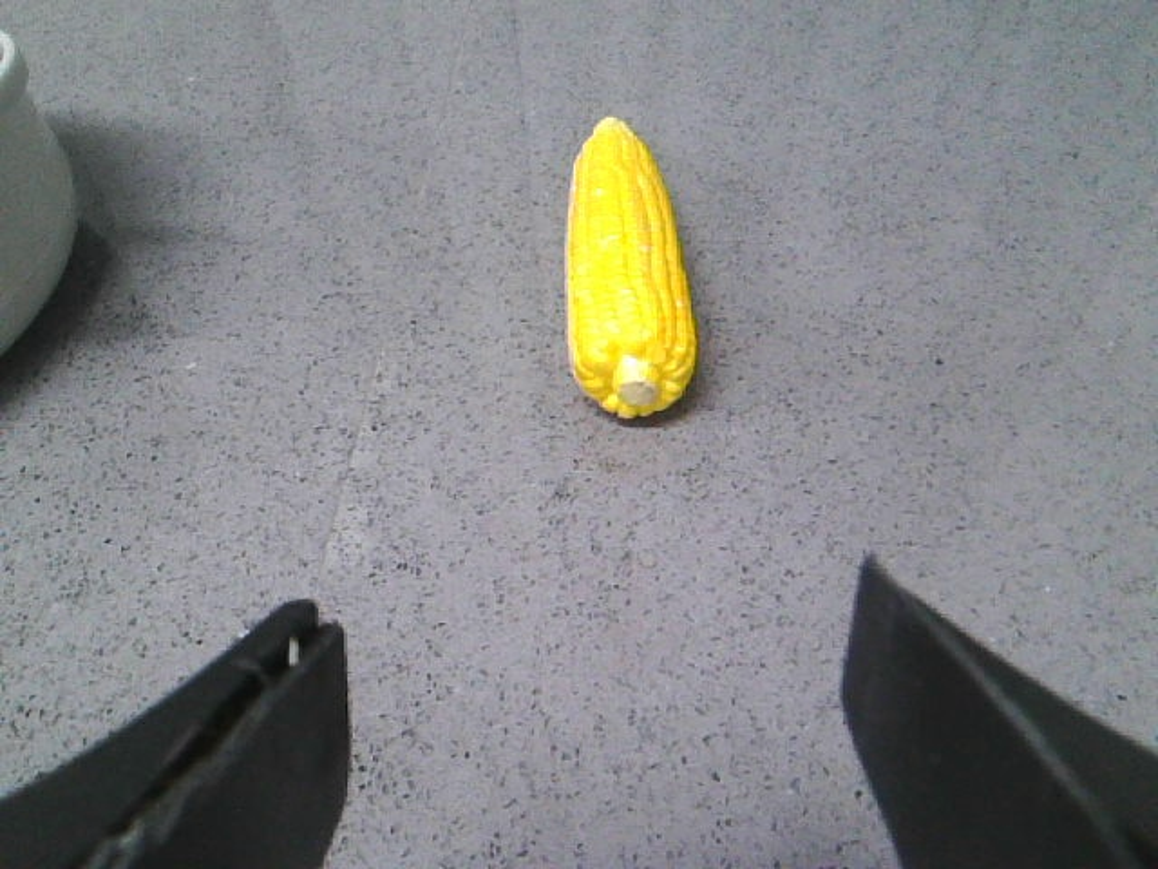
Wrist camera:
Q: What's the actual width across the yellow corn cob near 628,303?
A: 4.7 cm
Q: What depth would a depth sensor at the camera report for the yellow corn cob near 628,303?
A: 33.7 cm
